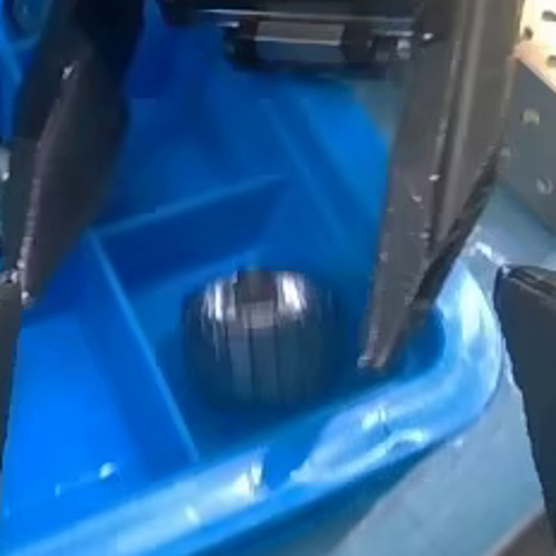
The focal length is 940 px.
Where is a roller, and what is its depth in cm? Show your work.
Pixel: (243, 331)
Endpoints: (185, 337), (334, 337)
Size in pixels = 334 - 185 = 149 px
Real size ≈ 3.3 cm
Distance = focal length · real size / size in pixels = 940 · 3.3 / 149 = 20.8 cm
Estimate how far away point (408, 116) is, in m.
0.159
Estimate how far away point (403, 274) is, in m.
0.149
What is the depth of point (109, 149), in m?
0.193
